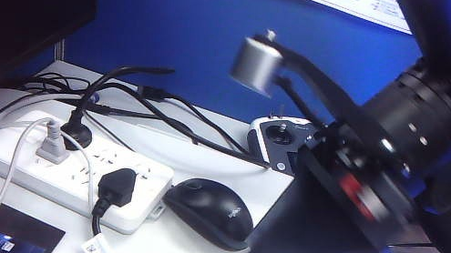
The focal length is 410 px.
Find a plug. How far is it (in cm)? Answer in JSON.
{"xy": [117, 184], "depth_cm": 41.0}
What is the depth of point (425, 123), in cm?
21.2
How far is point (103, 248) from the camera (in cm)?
37.3
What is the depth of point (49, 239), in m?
0.386
